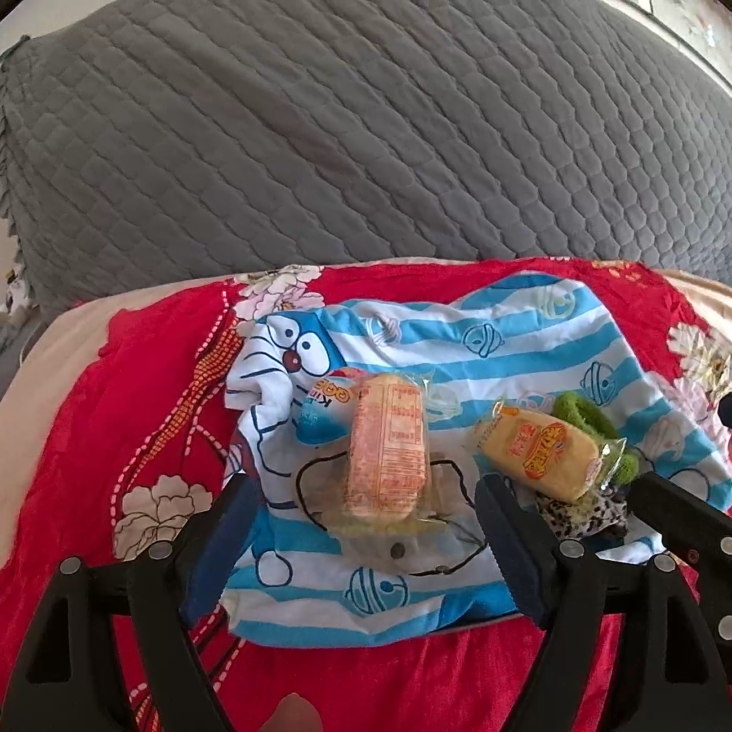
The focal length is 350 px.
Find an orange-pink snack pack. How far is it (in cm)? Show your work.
Position in the image: (388, 451)
Opposite edges: (349, 444), (427, 452)
Apparent size = sqrt((427 - 349)**2 + (452 - 444)**2) = 78 px
True size ~ 3.9 cm
Distance from the camera = focal length * true size / apparent size = 350 * 3.9 / 78 = 17.5 cm
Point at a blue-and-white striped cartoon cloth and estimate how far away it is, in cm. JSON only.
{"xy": [516, 344], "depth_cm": 27.4}
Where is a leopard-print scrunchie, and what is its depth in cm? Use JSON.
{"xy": [584, 516], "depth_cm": 16.1}
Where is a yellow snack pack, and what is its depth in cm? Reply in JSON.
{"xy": [541, 454], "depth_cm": 17.9}
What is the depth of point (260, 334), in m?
0.260
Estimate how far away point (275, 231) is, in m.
0.436
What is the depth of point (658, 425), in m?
0.185
